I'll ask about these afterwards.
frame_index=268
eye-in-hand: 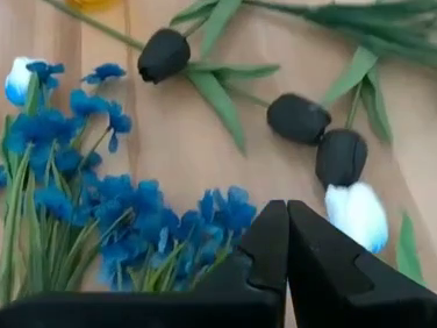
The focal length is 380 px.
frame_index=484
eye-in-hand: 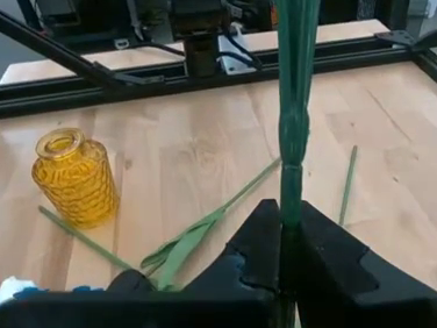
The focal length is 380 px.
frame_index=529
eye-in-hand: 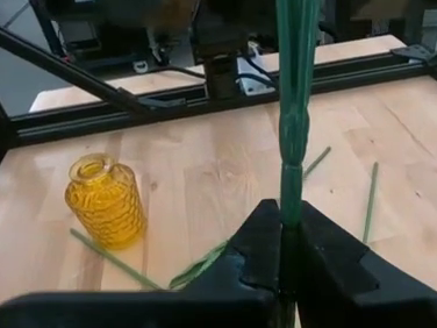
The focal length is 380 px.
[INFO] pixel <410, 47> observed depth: 663 millimeters
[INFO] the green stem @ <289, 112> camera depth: 91 millimeters
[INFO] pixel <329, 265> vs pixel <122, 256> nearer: pixel <329, 265>
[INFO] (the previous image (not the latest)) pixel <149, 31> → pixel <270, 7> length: 1238 millimeters
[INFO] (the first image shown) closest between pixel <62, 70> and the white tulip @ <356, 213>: the white tulip @ <356, 213>
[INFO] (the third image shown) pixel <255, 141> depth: 553 millimeters
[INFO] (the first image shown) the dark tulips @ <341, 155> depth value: 243 millimeters
